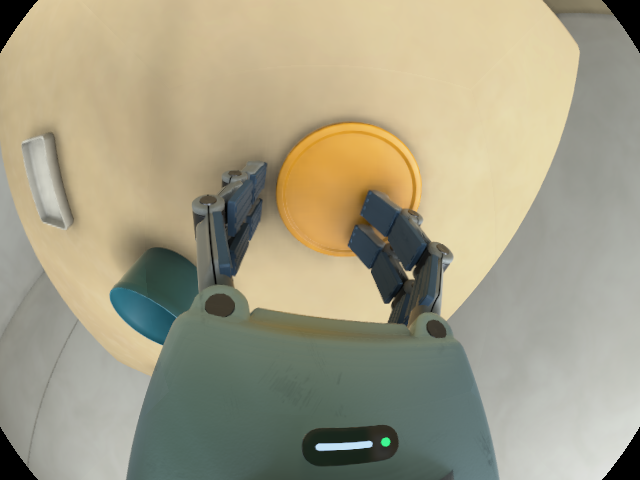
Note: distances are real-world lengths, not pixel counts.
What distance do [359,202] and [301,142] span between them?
58 millimetres

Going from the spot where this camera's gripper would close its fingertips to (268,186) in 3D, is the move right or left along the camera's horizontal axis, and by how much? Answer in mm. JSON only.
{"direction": "left", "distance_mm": 36}

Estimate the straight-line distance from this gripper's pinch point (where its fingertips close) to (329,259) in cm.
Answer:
5.8

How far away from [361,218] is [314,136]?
6.8 centimetres

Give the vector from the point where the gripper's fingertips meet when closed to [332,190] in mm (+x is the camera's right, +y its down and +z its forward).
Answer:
(9, -16, 0)

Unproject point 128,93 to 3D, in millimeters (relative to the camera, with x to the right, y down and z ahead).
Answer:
(-144, -110, 97)

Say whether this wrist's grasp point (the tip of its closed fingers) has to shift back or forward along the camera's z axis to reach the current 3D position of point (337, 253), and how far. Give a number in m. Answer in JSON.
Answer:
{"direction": "forward", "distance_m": 0.030}

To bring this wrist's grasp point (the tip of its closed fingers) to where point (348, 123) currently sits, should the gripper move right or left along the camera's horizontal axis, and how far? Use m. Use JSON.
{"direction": "right", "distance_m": 0.018}

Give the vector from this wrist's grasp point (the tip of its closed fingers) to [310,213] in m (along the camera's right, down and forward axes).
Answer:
(-0.006, -0.002, 0.010)

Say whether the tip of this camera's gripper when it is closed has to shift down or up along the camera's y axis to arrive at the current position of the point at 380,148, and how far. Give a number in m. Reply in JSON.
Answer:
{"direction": "up", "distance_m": 0.041}

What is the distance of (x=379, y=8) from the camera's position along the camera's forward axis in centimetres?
7.9

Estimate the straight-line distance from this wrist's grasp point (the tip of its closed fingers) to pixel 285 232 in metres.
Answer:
0.040

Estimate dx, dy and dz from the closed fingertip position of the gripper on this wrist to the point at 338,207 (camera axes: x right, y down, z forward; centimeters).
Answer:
(1.4, -0.6, 0.8)

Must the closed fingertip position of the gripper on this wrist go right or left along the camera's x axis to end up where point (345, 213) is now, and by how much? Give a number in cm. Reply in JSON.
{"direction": "right", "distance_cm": 1.9}

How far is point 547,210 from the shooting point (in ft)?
2.194

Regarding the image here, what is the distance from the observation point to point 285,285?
0.212 meters

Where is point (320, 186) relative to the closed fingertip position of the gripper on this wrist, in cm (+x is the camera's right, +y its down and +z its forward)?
(0.1, -1.9, -0.2)

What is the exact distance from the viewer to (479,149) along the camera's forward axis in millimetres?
133

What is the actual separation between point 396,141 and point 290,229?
0.316 feet

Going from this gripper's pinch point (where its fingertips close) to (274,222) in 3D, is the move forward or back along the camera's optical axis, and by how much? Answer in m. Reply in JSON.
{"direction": "forward", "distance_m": 0.022}
